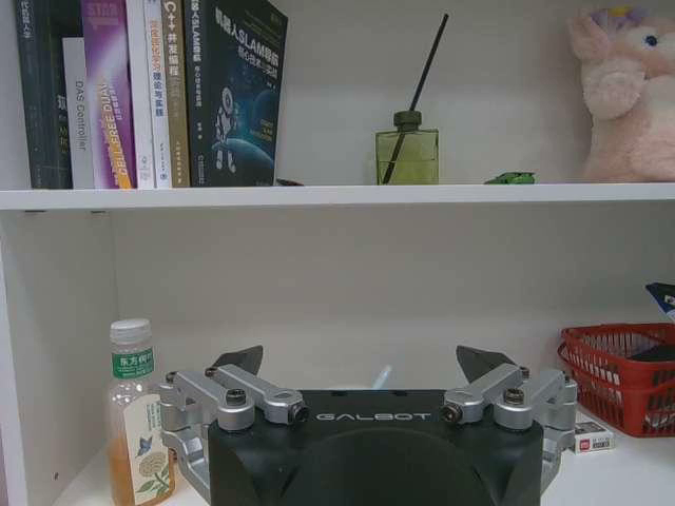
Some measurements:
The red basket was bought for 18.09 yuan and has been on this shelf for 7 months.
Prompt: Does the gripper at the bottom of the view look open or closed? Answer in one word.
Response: Open

Prompt: is the basket at [621, 373] more distant from the lens than pixel [552, 167]
Response: Nope

Prompt: So how far away from us is the bottle at [136, 416] in this picture?
Response: 43.6 cm

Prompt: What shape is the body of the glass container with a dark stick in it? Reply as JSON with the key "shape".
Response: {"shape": "rectangular"}

Prompt: Depth difference? pixel [243, 270] vs. pixel [246, 200].
Response: 24.7 cm

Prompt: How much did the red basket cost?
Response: 18.09 yuan

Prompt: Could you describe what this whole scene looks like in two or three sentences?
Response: The view shows a white shelving unit with two levels. The upper shelf holds a row of books, a greenish glass bottle with a dark stick in it, a small green toy-like item and a fluffy pink plush toy. On the lower level there are a drink bottle and a red plastic basket, with a black and silver gripper in the foreground.

Prompt: Checking: how far is the bottle at [136, 416] from the basket at [621, 373]?
Response: 61.5 cm

